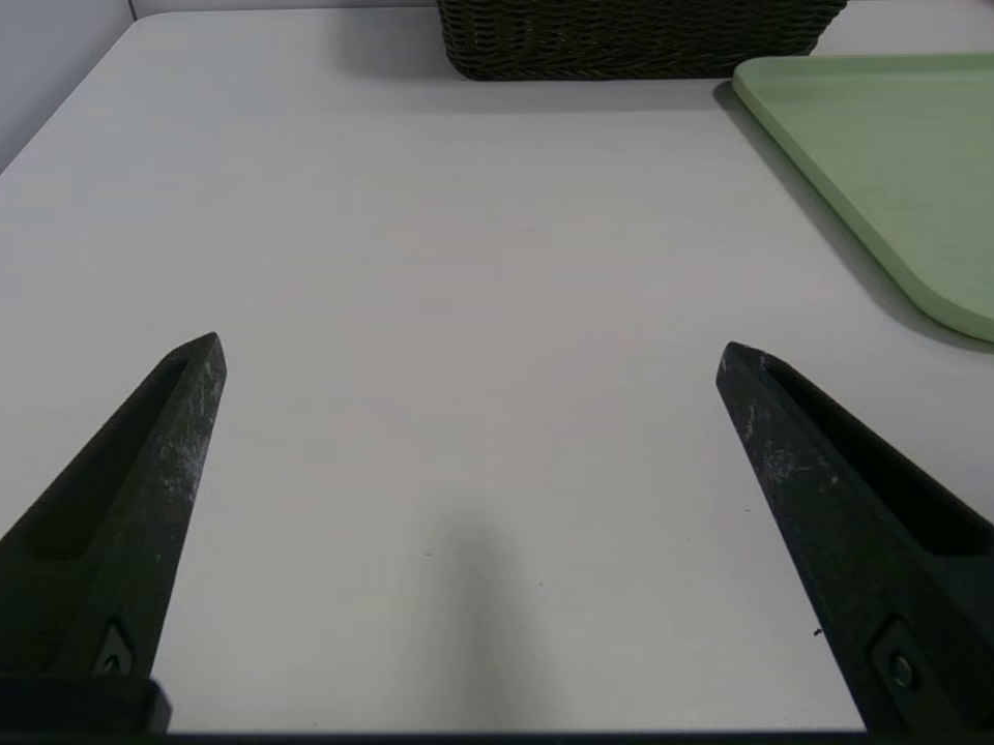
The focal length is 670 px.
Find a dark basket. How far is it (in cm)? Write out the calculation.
Position in the image: (518, 39)
Opposite edges: (444, 39), (816, 39)
Apparent size = 816 - 444 = 372 px
Physical size ≈ 23.4 cm
Depth = focal length × physical size / apparent size = 670 × 23.4 / 372 = 42.1 cm
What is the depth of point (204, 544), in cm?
19.5
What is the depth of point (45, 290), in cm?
28.4
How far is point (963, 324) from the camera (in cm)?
25.0
